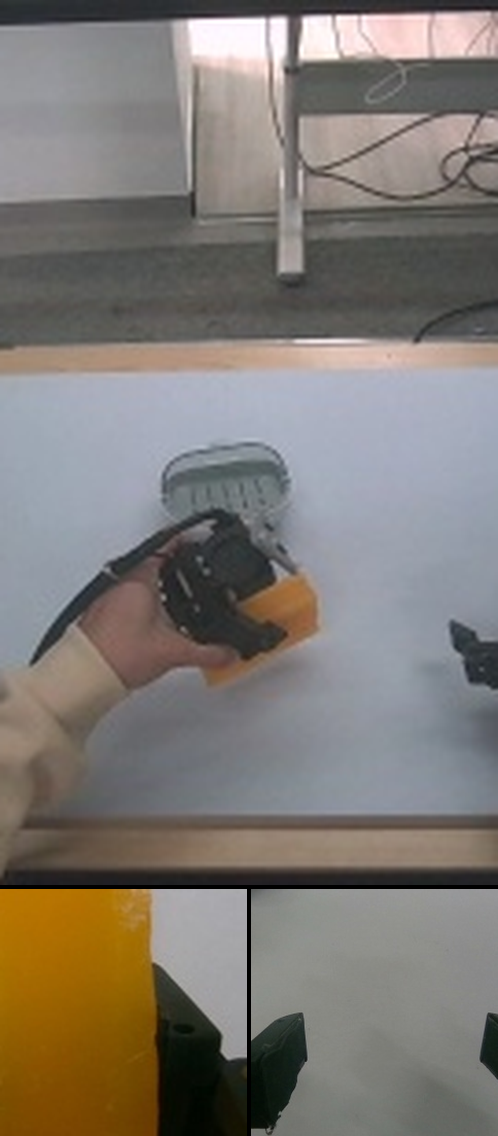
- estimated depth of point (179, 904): 8 in
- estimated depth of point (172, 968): 8 in
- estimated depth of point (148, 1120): 3 in
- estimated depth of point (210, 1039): 3 in
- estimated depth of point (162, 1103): 3 in
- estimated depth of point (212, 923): 8 in
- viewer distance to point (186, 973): 8 in
